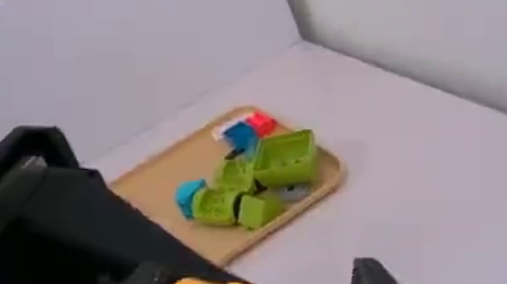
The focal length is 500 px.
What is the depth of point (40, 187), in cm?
12.6
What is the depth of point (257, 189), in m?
0.56
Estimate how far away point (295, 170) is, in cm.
52.5
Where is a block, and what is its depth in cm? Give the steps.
Position in the image: (256, 210)
Edges: (238, 214), (285, 206)
Size in pixels = sqrt((285 - 238)**2 + (214 - 206)**2) = 48 px
True size ~ 4.9 cm
Distance from the camera = focal length * true size / size in pixels = 500 * 4.9 / 48 = 51.0 cm
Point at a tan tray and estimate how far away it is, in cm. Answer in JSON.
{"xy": [195, 156], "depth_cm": 69.2}
